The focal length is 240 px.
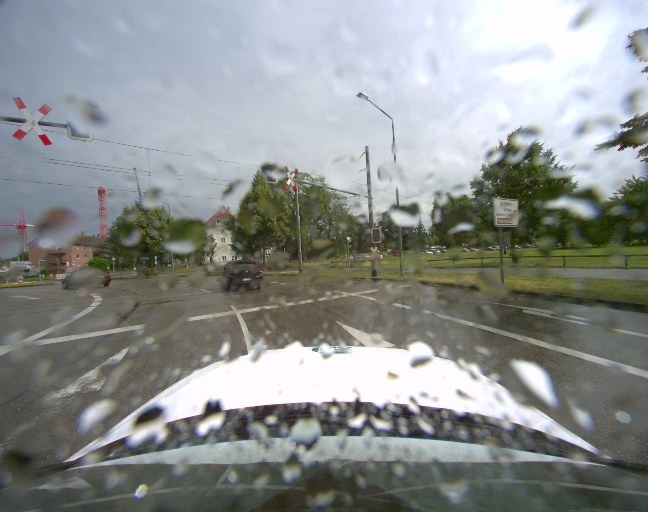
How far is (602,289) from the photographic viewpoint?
7408 millimetres

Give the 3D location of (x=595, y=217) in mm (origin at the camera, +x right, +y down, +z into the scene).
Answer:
(40578, -5564, 36806)

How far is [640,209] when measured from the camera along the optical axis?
99.7 feet

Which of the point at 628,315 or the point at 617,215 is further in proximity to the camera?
the point at 617,215

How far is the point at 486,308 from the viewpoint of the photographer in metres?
6.15

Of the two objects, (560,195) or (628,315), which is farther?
(560,195)

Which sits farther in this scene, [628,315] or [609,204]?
[609,204]

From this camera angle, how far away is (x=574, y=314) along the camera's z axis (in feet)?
17.2

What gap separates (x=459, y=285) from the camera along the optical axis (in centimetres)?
1016

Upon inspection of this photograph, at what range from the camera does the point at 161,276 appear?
35318mm

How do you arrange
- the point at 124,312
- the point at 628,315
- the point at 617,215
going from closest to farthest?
1. the point at 628,315
2. the point at 124,312
3. the point at 617,215

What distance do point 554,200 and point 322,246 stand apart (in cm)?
3209

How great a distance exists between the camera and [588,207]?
37.4m

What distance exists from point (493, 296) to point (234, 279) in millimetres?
10300

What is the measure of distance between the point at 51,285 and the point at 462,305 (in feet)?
142

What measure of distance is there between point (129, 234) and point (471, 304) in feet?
130

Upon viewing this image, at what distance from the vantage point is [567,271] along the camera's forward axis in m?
11.9

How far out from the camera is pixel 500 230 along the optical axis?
1941 centimetres

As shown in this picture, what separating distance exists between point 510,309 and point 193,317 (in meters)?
8.17

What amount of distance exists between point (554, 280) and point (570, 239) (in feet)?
140

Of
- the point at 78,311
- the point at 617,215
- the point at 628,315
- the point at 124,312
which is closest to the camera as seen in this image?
the point at 628,315

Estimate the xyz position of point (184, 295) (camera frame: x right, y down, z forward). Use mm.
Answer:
(-6777, 1917, 11407)

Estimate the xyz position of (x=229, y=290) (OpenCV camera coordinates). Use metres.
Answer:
(-4.62, 1.64, 11.27)
